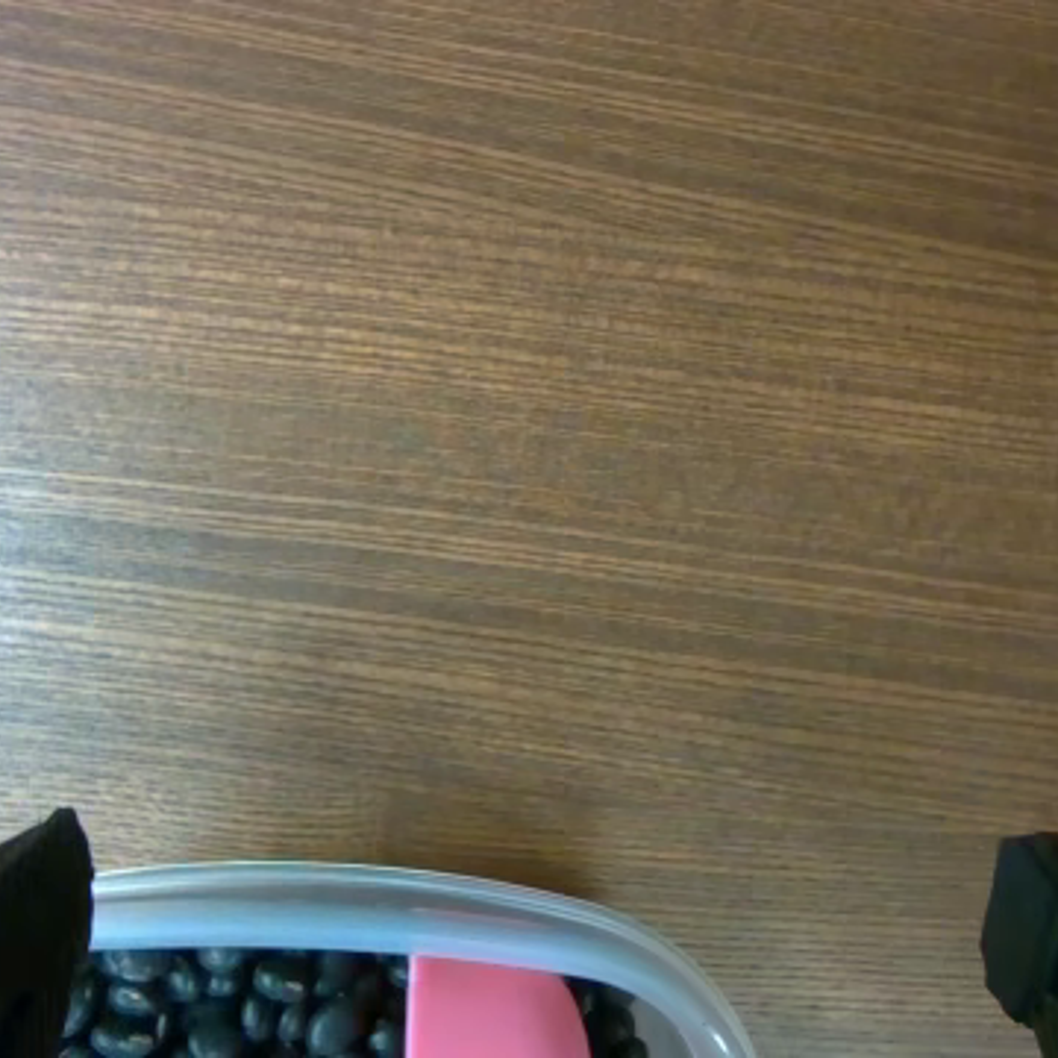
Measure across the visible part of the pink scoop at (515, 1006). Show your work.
Real span ~ 3.1 cm
Opposite edges: (409, 1006), (574, 1006)
Span in the image = 574 - 409 = 165 px
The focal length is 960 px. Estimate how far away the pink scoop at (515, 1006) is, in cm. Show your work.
Depth = focal length * real span / span in the image = 960 * 3.1 / 165 = 18.0 cm
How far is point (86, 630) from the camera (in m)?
0.236
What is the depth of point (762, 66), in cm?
25.7
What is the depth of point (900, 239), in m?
0.256
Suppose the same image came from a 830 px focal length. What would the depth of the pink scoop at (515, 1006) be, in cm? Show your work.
Depth = focal length * real span / span in the image = 830 * 3.1 / 165 = 15.6 cm
